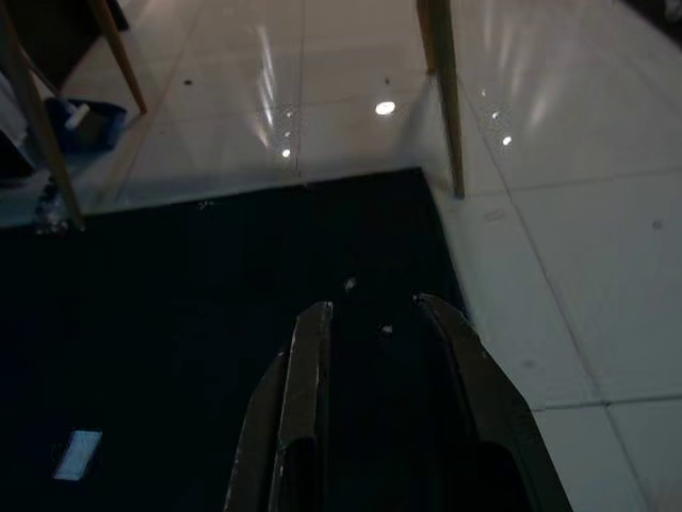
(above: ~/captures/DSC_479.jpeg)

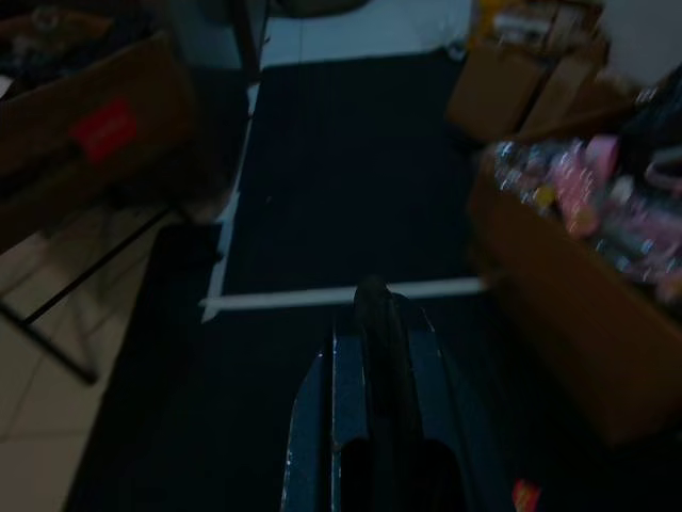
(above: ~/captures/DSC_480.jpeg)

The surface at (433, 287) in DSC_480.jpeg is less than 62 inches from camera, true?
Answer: Yes.
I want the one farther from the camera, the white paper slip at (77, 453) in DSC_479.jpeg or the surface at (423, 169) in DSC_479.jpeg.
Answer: The surface at (423, 169) in DSC_479.jpeg.
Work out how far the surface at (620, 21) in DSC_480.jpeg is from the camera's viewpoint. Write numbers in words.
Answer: Forty-three inches.
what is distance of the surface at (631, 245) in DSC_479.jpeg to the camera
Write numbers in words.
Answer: Thirty-seven inches.
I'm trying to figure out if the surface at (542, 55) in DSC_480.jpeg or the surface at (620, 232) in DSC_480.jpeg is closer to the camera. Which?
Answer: The surface at (620, 232) in DSC_480.jpeg.
